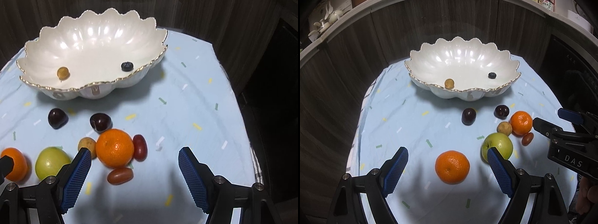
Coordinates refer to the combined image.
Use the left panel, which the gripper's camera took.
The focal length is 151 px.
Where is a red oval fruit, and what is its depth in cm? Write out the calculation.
Location: (140, 146)
Edge pixels: (139, 134), (141, 161)
Size in pixels = √((141 - 139)² + (161 - 134)²) = 27 px
Actual size ≈ 3.4 cm
Depth = focal length × actual size / size in pixels = 151 × 3.4 / 27 = 19.0 cm
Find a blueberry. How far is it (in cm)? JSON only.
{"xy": [126, 66], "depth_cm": 25.9}
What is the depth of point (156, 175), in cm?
16.8
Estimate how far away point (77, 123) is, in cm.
21.2
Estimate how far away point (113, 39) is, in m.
0.329
